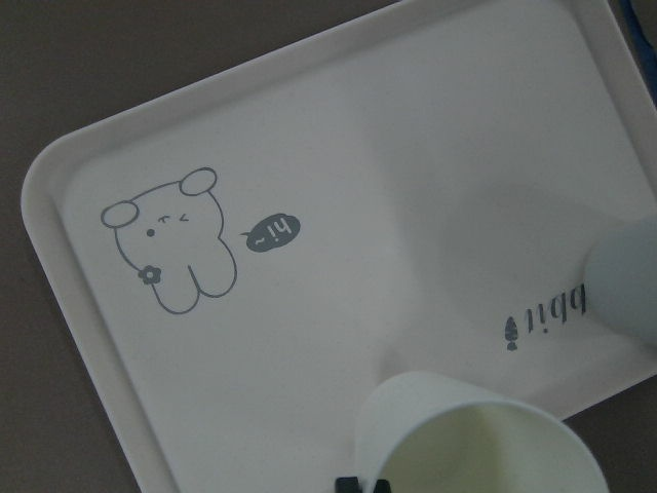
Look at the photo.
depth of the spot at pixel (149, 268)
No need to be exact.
Roughly 236 millimetres.
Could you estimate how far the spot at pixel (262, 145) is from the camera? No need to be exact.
It's about 242 millimetres away.
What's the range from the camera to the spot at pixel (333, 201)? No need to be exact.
The spot at pixel (333, 201) sits about 243 millimetres away.
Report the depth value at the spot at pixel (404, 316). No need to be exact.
Its depth is about 243 millimetres.
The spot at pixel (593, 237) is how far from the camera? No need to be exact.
It's 251 millimetres away.
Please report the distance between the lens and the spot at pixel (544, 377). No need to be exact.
Roughly 247 millimetres from the viewpoint.
